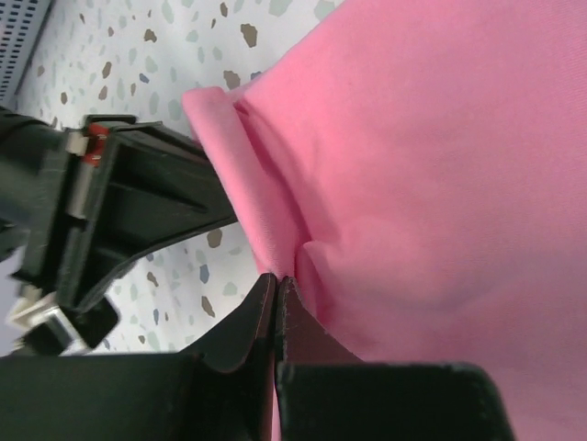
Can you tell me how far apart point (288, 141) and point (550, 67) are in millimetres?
109

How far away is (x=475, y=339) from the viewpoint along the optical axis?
0.145m

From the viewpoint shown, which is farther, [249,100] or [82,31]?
[82,31]

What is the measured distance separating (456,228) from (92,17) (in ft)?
1.293

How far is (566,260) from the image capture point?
4.88 inches

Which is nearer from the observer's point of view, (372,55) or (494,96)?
(494,96)

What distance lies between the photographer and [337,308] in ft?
0.563

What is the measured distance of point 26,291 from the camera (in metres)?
0.176

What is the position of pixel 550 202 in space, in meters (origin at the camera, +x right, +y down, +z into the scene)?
(0.091, -0.006, 0.124)

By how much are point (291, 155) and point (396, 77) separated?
0.061 meters

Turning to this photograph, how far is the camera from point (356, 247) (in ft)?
0.547

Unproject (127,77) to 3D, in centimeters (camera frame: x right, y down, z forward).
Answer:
(-15.0, -12.9, 32.3)

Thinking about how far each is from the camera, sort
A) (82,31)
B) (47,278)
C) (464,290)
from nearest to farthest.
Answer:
(464,290), (47,278), (82,31)

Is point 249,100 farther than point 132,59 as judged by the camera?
No

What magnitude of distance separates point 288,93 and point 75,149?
10.2cm

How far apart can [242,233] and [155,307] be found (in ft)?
0.468

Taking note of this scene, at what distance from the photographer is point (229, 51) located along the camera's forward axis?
0.236 metres

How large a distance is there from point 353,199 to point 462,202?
48 mm

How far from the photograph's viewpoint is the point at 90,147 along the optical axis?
167mm

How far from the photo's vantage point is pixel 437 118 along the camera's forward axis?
14.2 cm

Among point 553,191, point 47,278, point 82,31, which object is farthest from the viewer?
point 82,31

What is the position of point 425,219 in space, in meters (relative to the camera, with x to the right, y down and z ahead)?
(0.056, -0.001, 0.151)

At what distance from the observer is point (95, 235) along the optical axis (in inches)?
7.12
